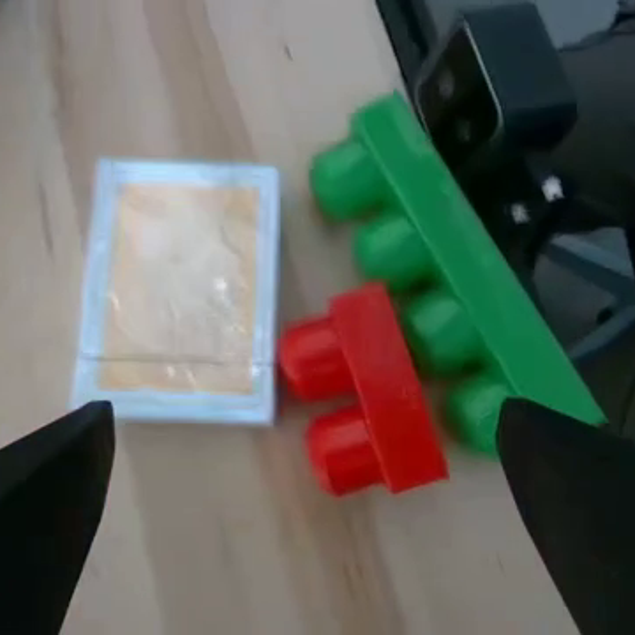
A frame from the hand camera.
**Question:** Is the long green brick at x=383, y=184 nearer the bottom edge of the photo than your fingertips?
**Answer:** No.

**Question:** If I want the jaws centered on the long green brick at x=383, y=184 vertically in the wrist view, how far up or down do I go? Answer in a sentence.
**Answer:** It's 1.3 inches up.

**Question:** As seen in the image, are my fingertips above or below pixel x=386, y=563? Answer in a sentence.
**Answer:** In the image, the fingertips are above pixel x=386, y=563.

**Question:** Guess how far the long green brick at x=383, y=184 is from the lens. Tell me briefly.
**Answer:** Somewhere near 7.7 inches.

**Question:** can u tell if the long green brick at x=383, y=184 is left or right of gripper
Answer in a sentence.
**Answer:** I'm going with right.

